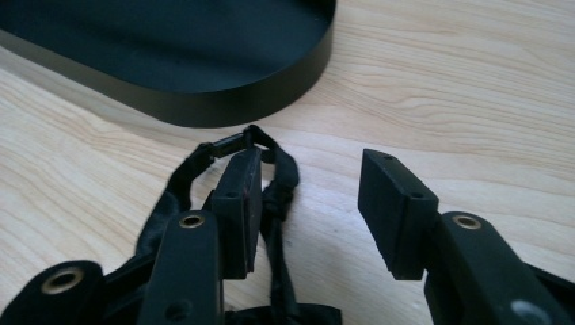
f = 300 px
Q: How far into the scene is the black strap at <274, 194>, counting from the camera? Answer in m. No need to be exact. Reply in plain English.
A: The depth of the black strap at <274, 194> is 0.13 m.
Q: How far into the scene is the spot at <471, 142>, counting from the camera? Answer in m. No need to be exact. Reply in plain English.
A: The depth of the spot at <471, 142> is 0.16 m.
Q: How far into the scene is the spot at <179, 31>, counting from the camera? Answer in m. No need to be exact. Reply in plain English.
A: The depth of the spot at <179, 31> is 0.22 m.
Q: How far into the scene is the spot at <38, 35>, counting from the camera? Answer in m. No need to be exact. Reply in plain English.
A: The depth of the spot at <38, 35> is 0.22 m.
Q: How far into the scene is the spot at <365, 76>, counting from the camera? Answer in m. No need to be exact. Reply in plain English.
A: The depth of the spot at <365, 76> is 0.19 m.
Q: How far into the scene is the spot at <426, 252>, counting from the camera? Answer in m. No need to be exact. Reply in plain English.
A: The depth of the spot at <426, 252> is 0.07 m.
